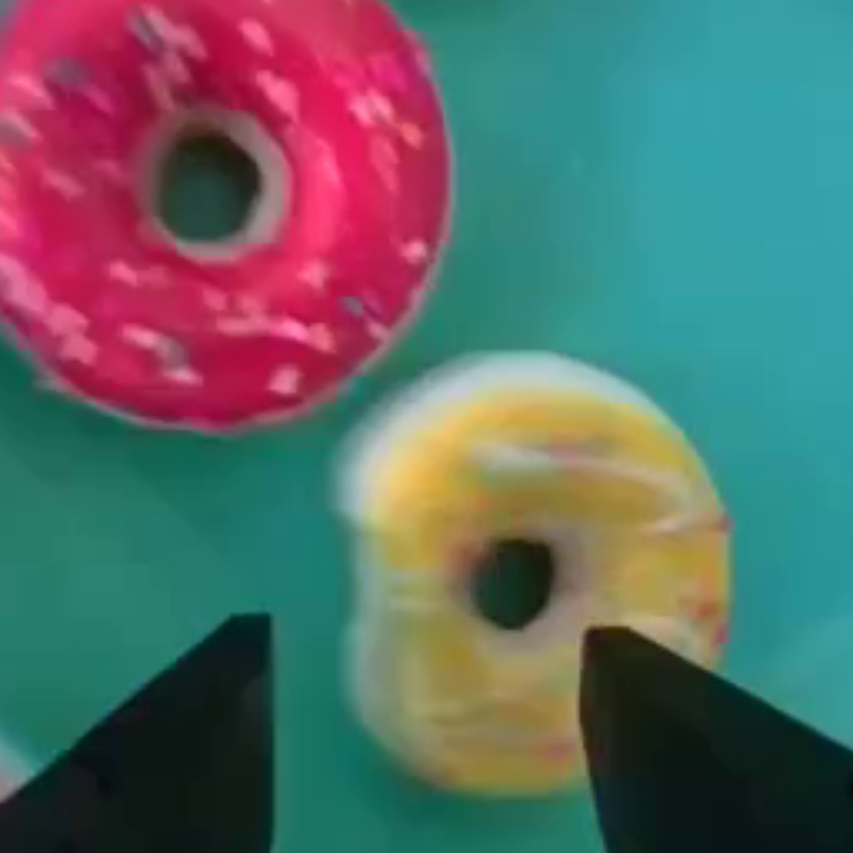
<question>depth of the yellow donut seen at x=418, y=538</question>
<answer>~4.9 inches</answer>
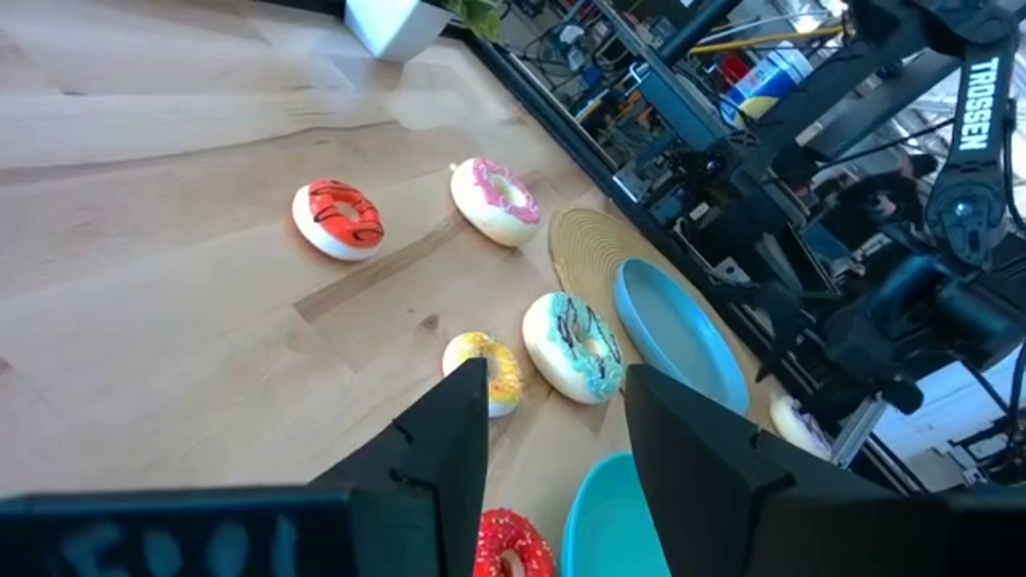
<question>depth of the donuts seen at x=555, y=377</question>
<answer>~13.2 inches</answer>
